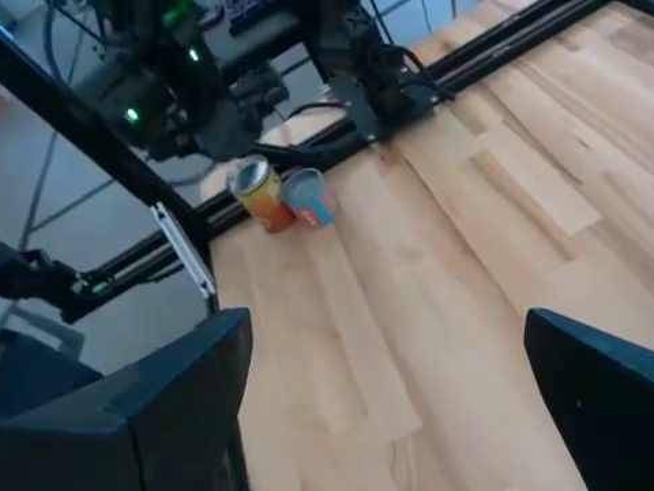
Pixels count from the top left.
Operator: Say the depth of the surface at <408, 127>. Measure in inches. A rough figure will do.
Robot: 27 inches
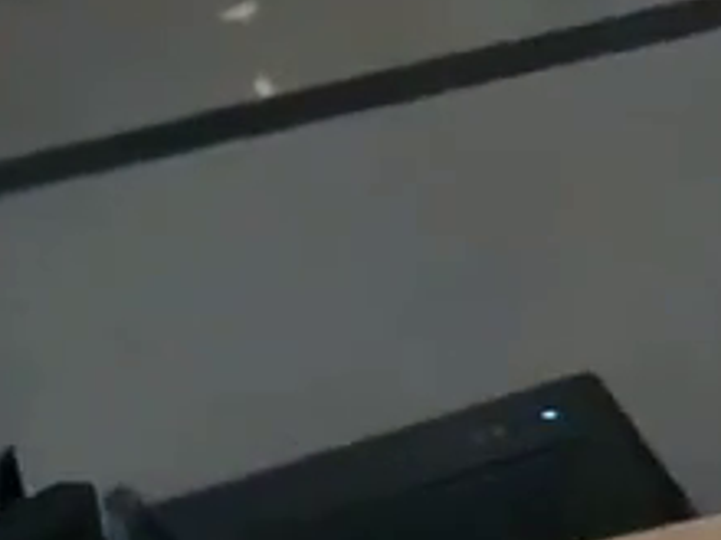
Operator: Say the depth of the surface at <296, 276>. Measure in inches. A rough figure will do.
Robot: 57 inches
